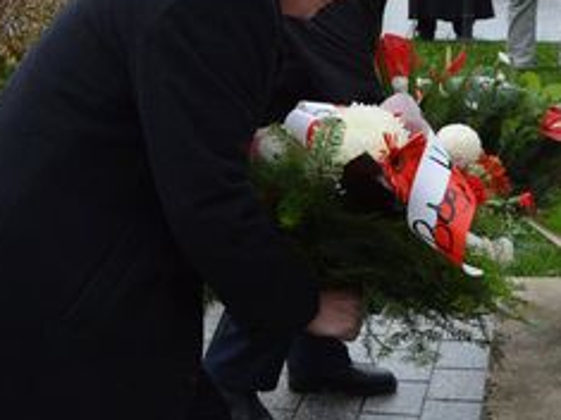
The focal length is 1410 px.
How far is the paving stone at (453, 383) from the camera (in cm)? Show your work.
Edges: (430, 384), (484, 386)
Actual size ~ 18.9 cm
Size in pixels = sqrt((484 - 430)**2 + (386 - 384)**2) = 54 px
Distance = focal length * actual size / size in pixels = 1410 * 18.9 / 54 = 493.5 cm
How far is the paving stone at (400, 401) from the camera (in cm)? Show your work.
Edges: (366, 400), (424, 404)
Actual size ~ 19.5 cm
Size in pixels = sqrt((424 - 366)**2 + (404 - 400)**2) = 58 px
Distance = focal length * actual size / size in pixels = 1410 * 19.5 / 58 = 474.1 cm
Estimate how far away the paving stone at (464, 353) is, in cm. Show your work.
Edges: (437, 354), (488, 356)
Actual size ~ 18.9 cm
Size in pixels = sqrt((488 - 437)**2 + (356 - 354)**2) = 51 px
Distance = focal length * actual size / size in pixels = 1410 * 18.9 / 51 = 522.5 cm
